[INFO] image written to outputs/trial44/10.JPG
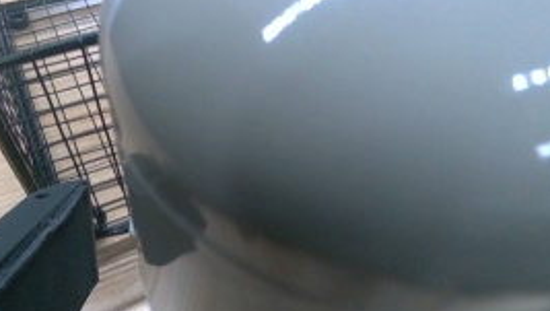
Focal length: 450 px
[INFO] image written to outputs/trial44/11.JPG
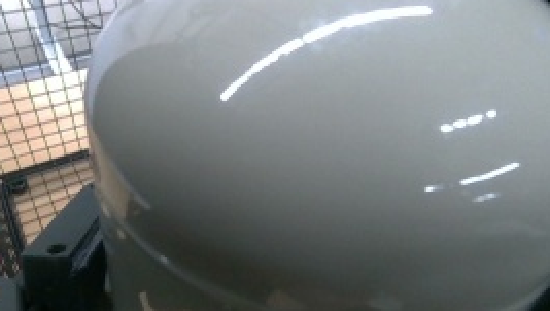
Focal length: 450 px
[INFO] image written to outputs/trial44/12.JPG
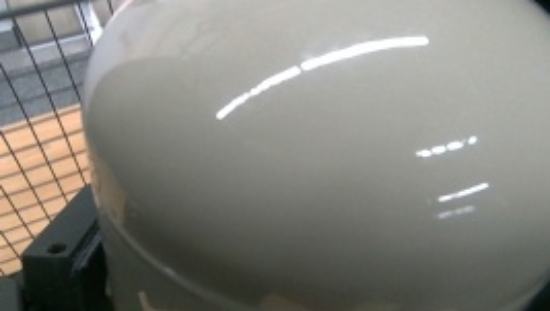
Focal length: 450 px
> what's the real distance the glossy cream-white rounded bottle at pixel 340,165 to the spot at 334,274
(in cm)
1.1 cm
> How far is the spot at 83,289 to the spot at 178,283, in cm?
2.8 cm
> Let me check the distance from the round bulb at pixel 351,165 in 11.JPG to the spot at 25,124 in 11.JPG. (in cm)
44.0 cm
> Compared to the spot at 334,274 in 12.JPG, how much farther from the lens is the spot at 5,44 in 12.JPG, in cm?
141.9 cm
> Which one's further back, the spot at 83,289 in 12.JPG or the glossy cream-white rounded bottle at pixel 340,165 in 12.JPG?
the spot at 83,289 in 12.JPG
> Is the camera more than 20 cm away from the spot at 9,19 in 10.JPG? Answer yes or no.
yes
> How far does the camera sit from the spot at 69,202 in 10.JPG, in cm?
8.2 cm
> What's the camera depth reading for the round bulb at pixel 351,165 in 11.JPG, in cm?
4.6 cm
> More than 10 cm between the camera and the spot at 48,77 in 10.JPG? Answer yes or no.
yes
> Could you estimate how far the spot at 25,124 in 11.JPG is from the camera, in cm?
41.0 cm
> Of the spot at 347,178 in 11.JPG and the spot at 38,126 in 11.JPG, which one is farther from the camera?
the spot at 38,126 in 11.JPG
